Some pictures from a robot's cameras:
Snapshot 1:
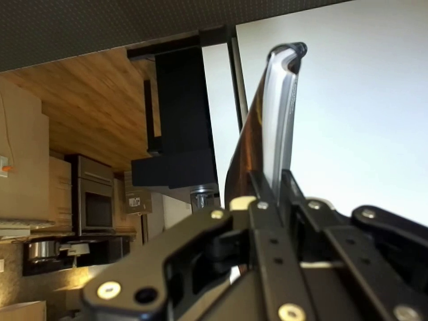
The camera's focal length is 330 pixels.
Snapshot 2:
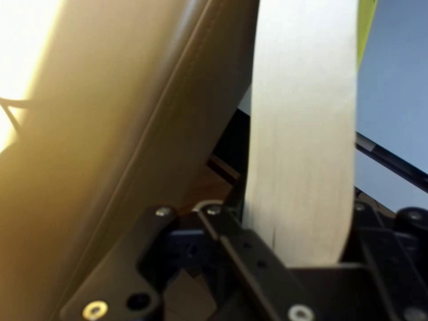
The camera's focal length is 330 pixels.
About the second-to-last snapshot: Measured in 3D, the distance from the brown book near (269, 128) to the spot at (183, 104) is 5.1 ft.
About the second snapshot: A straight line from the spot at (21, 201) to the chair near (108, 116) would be 0.3 ft long.
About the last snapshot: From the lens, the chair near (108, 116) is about 0.6 ft away.
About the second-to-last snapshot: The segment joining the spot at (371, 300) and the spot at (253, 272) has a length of 0.1 ft.
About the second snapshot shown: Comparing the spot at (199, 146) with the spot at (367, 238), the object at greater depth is the spot at (199, 146).
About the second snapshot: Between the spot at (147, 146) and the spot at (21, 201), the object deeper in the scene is the spot at (21, 201).
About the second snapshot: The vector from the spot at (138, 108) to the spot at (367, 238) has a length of 0.4 ft.
